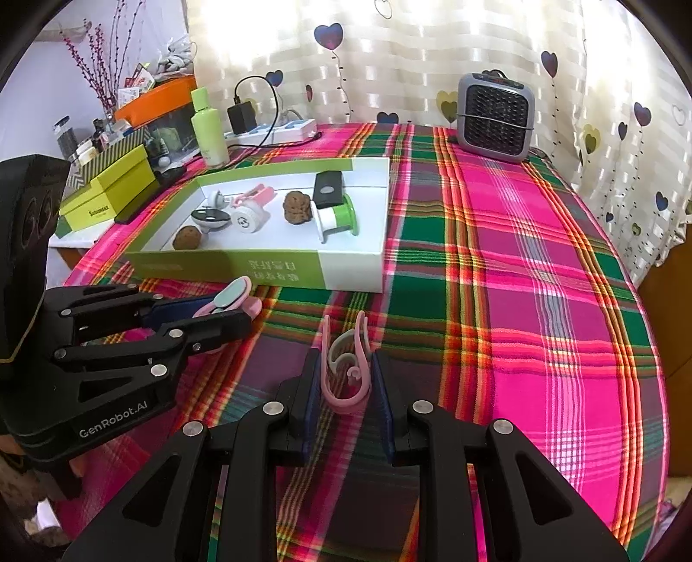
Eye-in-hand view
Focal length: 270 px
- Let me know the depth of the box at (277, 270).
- Looks like 6.8in.
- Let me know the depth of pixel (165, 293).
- Looks like 7.8in.
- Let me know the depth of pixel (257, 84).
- Looks like 19.0in.
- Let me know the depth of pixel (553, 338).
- Looks like 5.3in.
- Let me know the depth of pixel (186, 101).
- Looks like 17.3in.
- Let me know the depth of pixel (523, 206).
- Looks like 9.2in.
